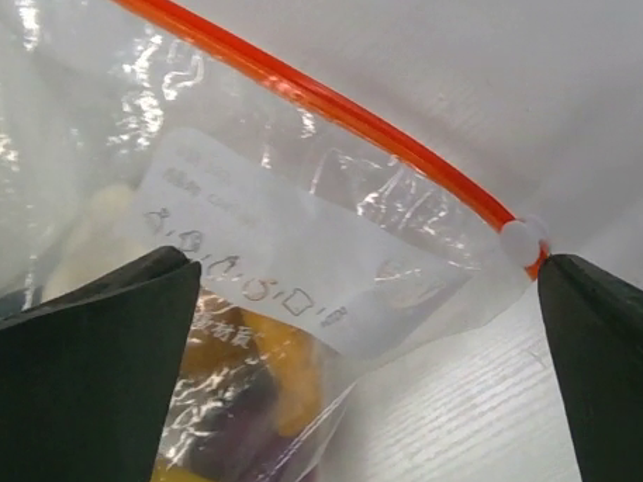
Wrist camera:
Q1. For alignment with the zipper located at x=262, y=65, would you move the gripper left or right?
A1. left

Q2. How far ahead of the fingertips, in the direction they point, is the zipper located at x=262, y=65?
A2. 4.0 inches

